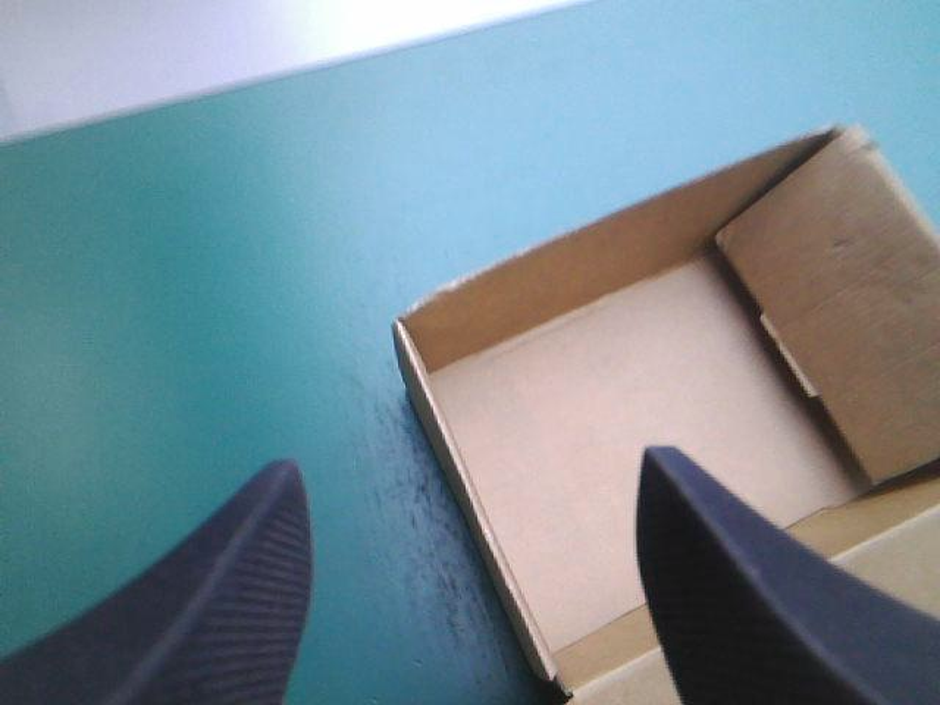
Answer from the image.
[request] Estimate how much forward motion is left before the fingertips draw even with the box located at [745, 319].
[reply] 35.8cm in the pointing direction.
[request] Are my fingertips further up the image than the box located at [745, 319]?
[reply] No.
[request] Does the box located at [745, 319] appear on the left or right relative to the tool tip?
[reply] Right.
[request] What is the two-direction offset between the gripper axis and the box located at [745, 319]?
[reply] Shift 19.1cm right and 10.5cm down.
